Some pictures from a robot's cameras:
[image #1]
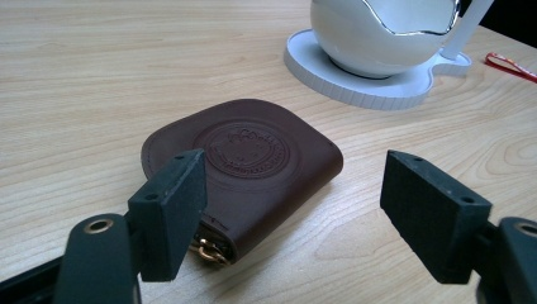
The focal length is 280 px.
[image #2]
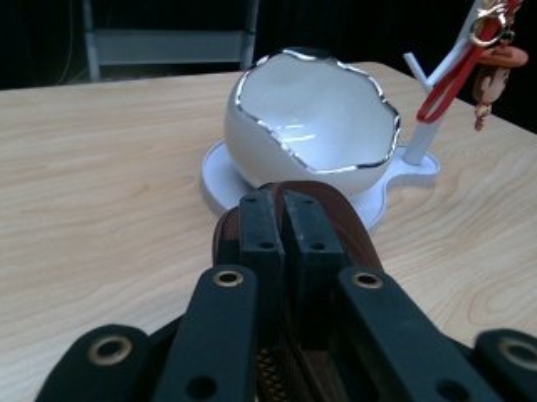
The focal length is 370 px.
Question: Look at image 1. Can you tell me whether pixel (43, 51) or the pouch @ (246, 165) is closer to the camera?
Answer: The pouch @ (246, 165).

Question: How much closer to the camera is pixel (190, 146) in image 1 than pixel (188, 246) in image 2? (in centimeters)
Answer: 11.3 centimeters.

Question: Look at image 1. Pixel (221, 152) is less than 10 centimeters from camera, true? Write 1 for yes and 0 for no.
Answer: 0

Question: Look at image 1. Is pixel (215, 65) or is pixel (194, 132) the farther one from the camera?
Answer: Pixel (215, 65).

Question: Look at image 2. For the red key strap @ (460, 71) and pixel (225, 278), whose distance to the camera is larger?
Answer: The red key strap @ (460, 71).

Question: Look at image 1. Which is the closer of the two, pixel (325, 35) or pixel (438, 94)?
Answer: Pixel (325, 35).

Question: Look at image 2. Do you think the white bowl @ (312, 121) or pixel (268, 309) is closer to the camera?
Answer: Pixel (268, 309).

